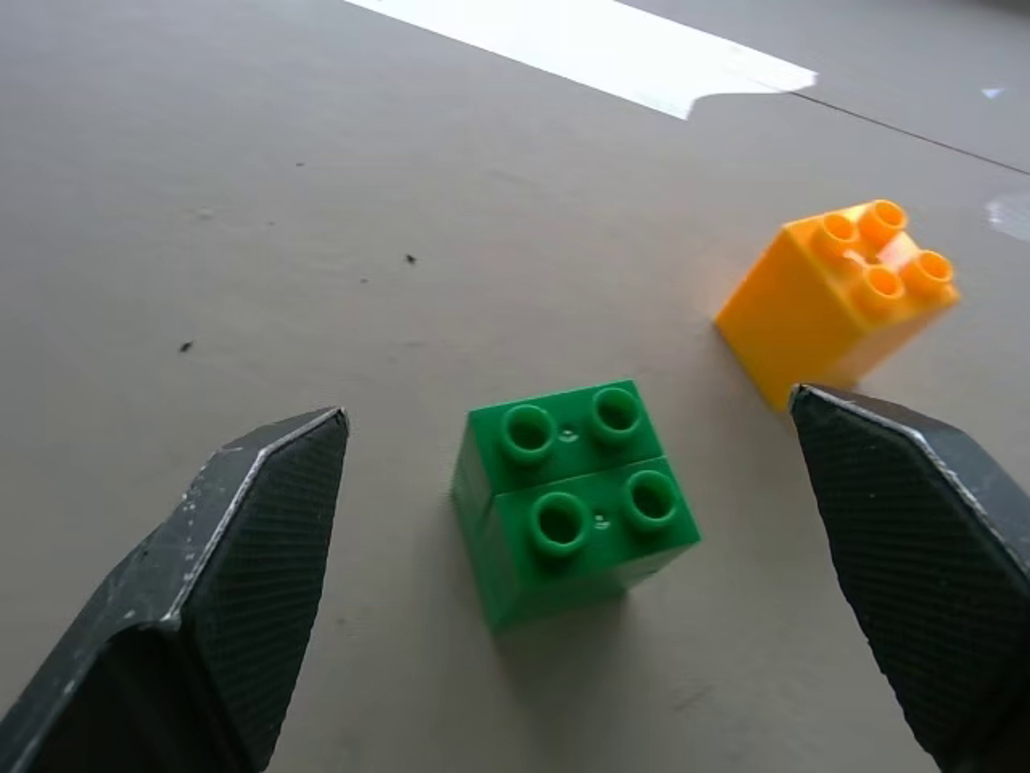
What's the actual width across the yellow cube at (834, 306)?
About 5.0 cm across.

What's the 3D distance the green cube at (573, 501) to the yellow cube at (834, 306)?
Around 8.4 cm, point to point.

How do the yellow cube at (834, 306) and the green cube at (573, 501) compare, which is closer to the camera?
The green cube, it seems.

